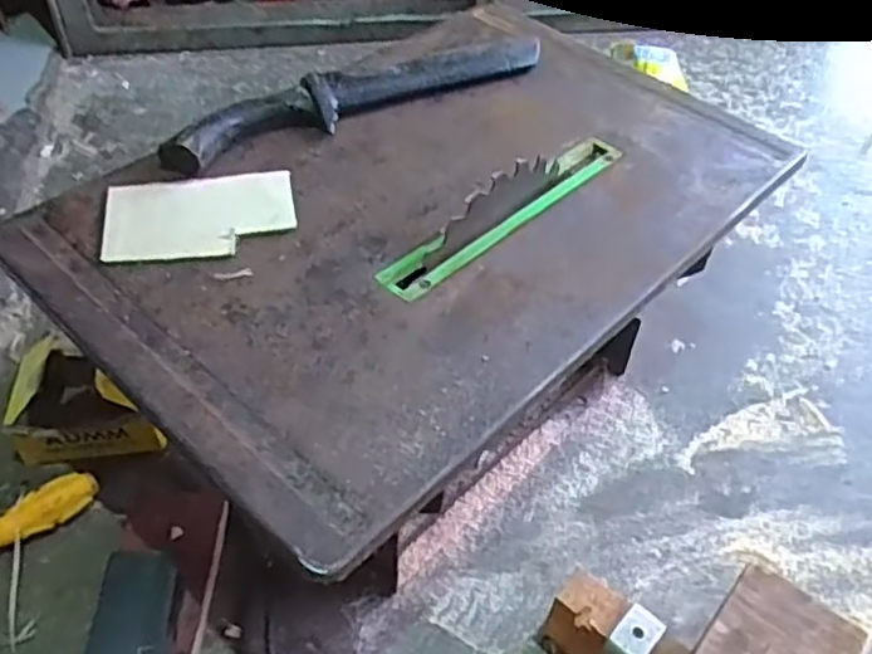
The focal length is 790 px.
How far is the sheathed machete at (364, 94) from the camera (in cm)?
61.8
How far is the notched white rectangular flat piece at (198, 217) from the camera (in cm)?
52.8
